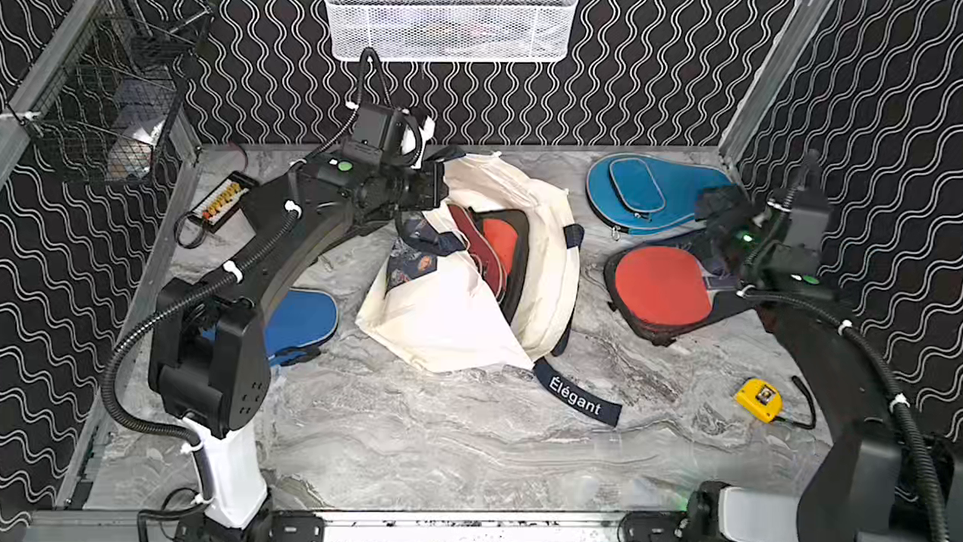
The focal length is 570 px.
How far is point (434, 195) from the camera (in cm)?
76.6
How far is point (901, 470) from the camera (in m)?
0.42
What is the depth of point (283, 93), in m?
1.17
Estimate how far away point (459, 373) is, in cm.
91.4
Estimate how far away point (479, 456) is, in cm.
84.0
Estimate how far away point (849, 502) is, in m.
0.43
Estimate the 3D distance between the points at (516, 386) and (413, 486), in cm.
21.9
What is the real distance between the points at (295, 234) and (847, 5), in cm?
96.9
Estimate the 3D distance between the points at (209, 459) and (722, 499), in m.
0.57
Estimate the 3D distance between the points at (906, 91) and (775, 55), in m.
0.30
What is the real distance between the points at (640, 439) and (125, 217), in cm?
94.3
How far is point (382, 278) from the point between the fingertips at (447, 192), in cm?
19.3
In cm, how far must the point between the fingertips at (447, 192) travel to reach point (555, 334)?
26.7
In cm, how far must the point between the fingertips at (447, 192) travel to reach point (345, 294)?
28.3
